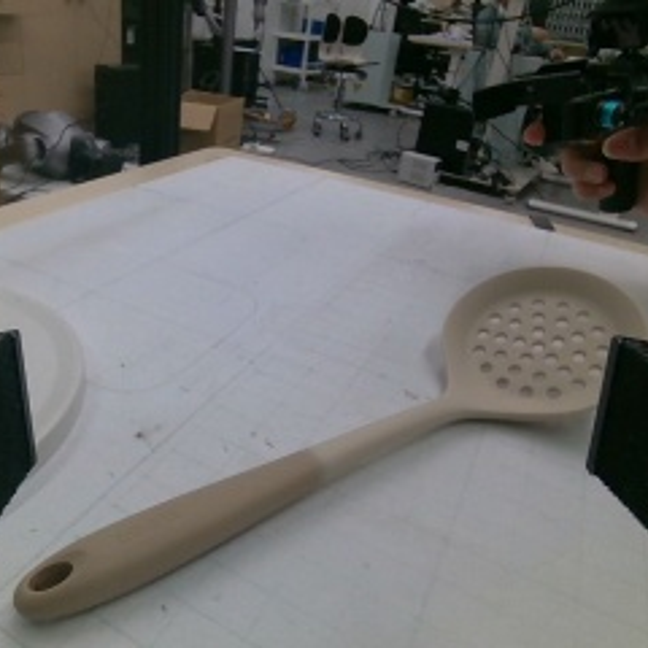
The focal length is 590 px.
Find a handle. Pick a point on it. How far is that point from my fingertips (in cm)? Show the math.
Where the fingertips would meet: at (301, 363), depth: about 11.4 cm
Handle: at (117, 560), depth: about 19.5 cm
Ahead = object depth - fingertip depth = 19.5 - 11.4 = 8.1 cm
Right of the fingertips: about -5.4 cm
Down from the fingertips: about 7.1 cm
Straight-line distance = sqrt(ahead^2 + right^2 + down^2) = sqrt(8.1^2 + (-5.4)^2 + 7.1^2) = 12.0 cm
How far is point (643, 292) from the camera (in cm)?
50.2
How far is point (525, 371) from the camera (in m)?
0.319
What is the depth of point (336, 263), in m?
0.484
